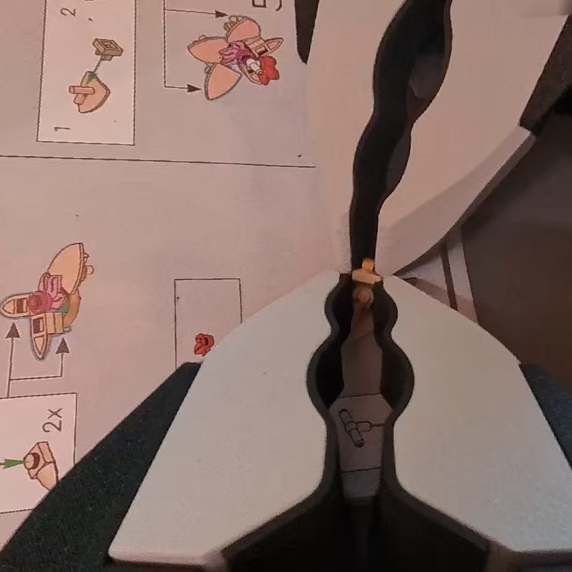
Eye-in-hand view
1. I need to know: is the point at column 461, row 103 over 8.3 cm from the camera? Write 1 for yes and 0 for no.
1
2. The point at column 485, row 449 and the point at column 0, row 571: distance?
6.7 cm.
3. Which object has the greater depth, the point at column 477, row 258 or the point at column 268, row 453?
The point at column 477, row 258.
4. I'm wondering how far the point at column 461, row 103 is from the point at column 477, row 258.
5.7 cm.
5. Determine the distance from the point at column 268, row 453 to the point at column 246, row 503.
0.9 cm.
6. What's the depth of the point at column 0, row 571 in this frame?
6.7 cm.
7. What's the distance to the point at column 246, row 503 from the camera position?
7.1 cm.
